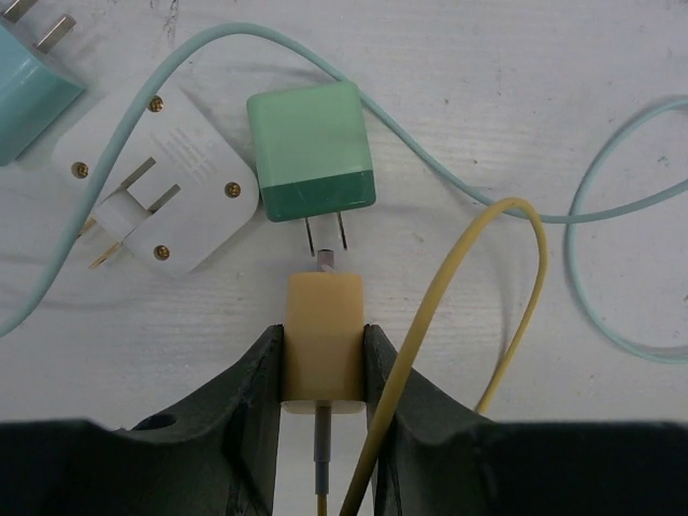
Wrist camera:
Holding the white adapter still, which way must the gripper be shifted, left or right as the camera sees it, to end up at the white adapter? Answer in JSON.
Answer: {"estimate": "left"}
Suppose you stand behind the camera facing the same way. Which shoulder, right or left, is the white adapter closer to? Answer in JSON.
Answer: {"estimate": "left"}
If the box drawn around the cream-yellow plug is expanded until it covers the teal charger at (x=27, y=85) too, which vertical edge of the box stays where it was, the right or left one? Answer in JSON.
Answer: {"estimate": "right"}
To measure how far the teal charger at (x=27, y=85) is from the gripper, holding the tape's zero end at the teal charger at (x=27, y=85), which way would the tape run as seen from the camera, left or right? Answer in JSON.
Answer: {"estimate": "right"}
